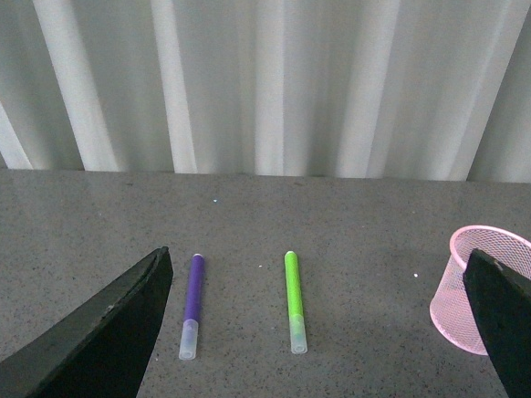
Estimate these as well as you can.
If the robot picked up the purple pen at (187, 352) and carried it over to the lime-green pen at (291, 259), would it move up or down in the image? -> up
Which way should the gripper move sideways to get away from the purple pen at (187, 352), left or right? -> right
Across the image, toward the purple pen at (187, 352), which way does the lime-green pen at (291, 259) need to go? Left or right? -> left
